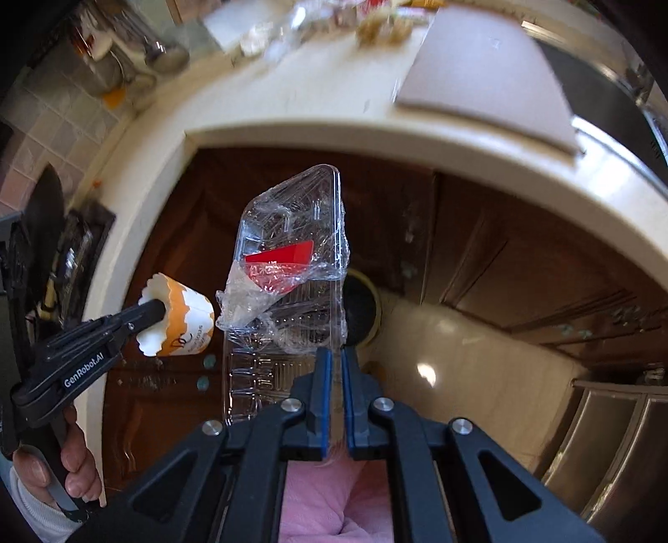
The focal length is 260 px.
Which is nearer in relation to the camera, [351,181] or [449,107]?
[449,107]

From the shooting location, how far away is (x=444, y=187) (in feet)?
0.711

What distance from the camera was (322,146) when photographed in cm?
22.1

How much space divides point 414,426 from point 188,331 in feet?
0.619

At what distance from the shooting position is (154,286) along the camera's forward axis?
18.6 centimetres

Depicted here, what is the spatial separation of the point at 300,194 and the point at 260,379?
134 millimetres

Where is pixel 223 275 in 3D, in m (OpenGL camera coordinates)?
(-0.237, 0.023, -0.505)

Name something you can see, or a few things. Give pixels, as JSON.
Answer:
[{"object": "cardboard sheet", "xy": [488, 70]}, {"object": "clear plastic clamshell box", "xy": [292, 267]}, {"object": "orange scalloped band", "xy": [180, 321]}]

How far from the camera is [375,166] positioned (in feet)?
0.737

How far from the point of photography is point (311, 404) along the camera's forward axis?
0.081 m

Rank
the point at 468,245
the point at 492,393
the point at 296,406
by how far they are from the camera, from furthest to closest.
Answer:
the point at 492,393
the point at 468,245
the point at 296,406

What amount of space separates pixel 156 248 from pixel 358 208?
0.320m

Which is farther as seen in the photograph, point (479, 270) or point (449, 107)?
point (479, 270)

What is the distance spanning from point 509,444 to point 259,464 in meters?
1.011

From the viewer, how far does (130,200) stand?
28.1 centimetres

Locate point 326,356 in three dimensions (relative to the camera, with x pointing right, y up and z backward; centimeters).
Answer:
(-0.4, -3.2, -11.2)

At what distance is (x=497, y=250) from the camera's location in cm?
28.8

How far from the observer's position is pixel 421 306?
0.836 m
